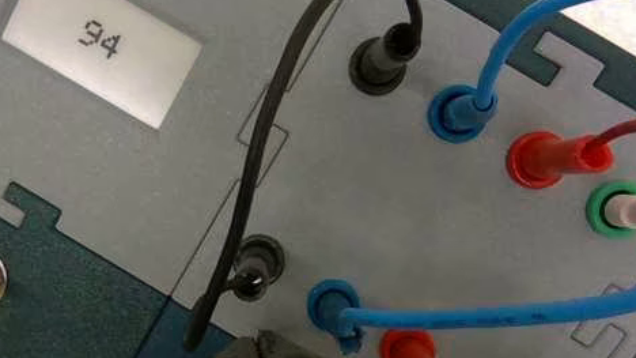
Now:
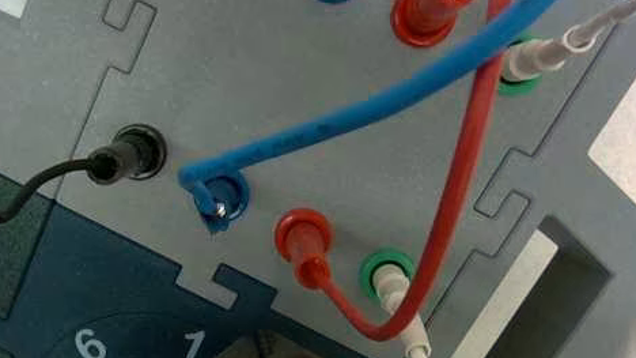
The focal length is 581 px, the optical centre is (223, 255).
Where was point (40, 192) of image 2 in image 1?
[157, 289]
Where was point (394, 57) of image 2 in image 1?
[505, 193]
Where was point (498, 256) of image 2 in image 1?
out of view
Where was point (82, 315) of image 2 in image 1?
out of view
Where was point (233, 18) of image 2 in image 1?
[359, 147]
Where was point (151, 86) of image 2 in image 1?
[275, 201]
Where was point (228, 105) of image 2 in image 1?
[347, 224]
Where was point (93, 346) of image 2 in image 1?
out of view
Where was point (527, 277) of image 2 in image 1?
out of view
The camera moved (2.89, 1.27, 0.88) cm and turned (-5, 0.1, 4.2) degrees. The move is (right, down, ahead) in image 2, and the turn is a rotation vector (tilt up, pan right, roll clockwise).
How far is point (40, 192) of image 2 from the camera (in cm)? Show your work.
Same point in image 1: (157, 289)
Lens distortion: small
Without the rotation = (157, 289) rotated by (5, -0.1, -4.2) degrees = (157, 243)
Parallax in x = 157 − 40 = 117 px
Pixels from centre = 157 − 223 = -66 px
Depth = (focal length × move right − pixels from centre × move ahead) / parallax = (581 × 2.89 − (-66) × 0.88) / 117 = (1679.09 − (-58.08)) / 117 = 1737.17 / 117 = 14.8 cm
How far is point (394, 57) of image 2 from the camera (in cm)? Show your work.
Same point in image 1: (505, 193)
Lens distortion: small
Without the rotation = (505, 193) rotated by (5, -0.1, -4.2) degrees = (501, 120)
Parallax in x = 501 − 394 = 107 px
Pixels from centre = 501 − 223 = 278 px
Depth = (focal length × move right − pixels from centre × move ahead) / parallax = (581 × 2.89 − 278 × 0.88) / 107 = (1679.09 − 244.64) / 107 = 1434.45 / 107 = 13.4 cm
